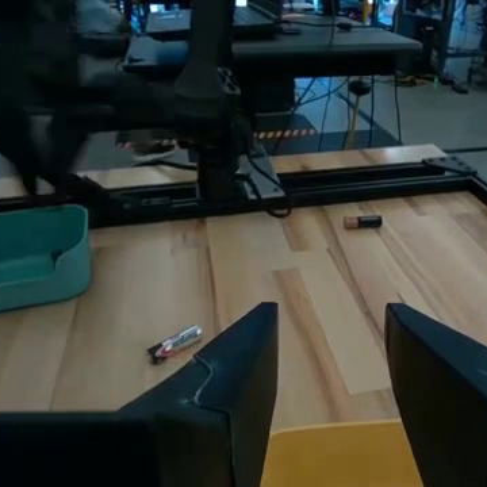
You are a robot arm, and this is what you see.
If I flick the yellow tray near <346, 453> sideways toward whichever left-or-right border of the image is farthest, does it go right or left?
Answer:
left
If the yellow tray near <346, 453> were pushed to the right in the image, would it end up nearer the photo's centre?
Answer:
no
